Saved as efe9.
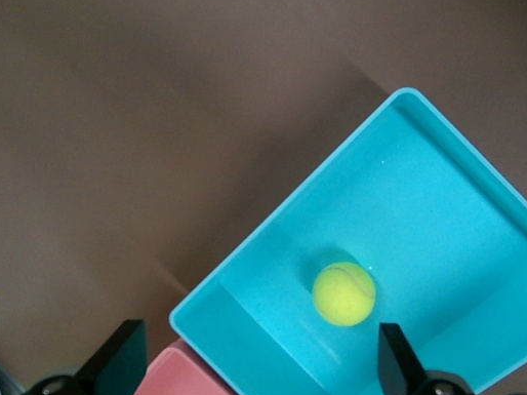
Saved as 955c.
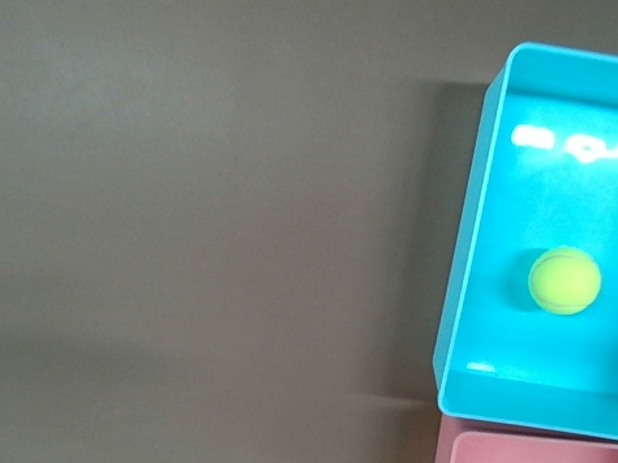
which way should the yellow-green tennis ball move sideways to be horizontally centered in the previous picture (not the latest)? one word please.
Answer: left
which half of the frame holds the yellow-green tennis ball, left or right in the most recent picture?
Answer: right
